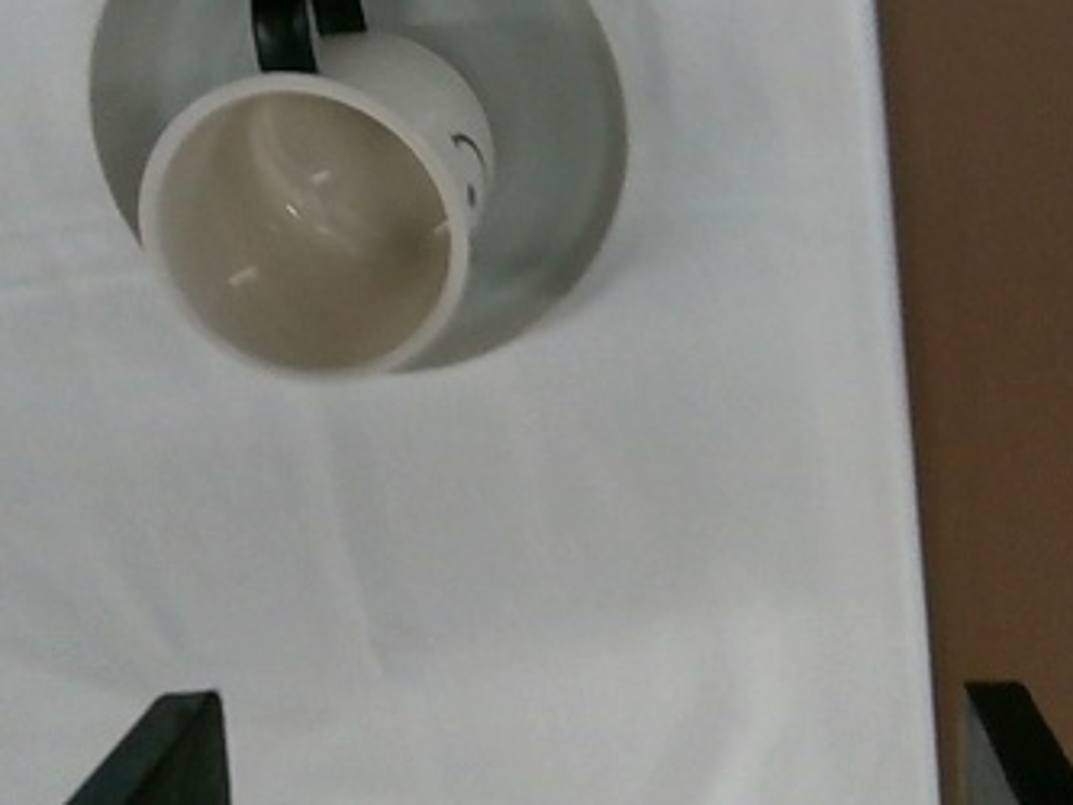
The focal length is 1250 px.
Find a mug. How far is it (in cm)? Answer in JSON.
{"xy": [317, 194], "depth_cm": 44.5}
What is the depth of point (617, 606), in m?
0.514
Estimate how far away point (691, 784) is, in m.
0.549
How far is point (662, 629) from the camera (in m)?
0.518
